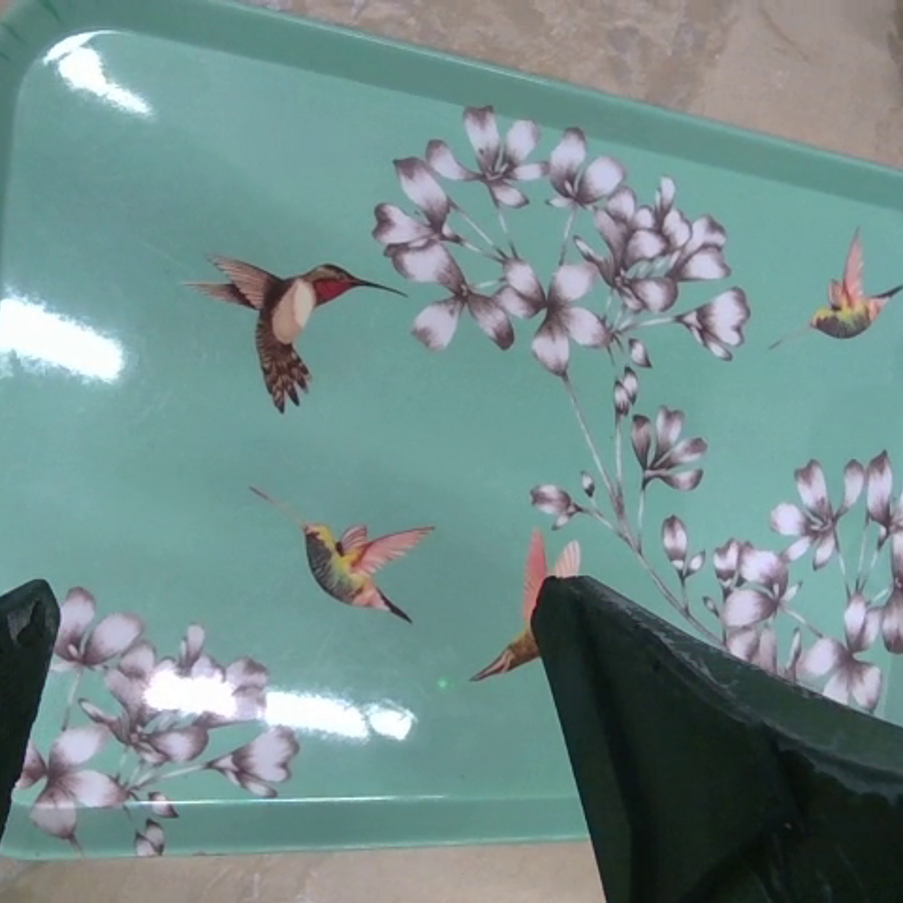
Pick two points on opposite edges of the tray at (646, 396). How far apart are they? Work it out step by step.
Real size: about 31.2 cm
Opposite edges: (414, 843), (493, 69)
Apparent size = sqrt((493 - 414)^2 + (843 - 69)^2) = 778 px
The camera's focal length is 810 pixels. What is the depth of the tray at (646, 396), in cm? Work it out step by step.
Distance from the camera = focal length * real size / apparent size = 810 * 31.2 / 778 = 32.5 cm
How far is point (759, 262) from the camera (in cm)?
36.4
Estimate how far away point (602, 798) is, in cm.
12.9
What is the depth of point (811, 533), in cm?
38.2
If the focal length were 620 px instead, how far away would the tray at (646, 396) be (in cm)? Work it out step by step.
Distance from the camera = focal length * real size / apparent size = 620 * 31.2 / 778 = 24.9 cm
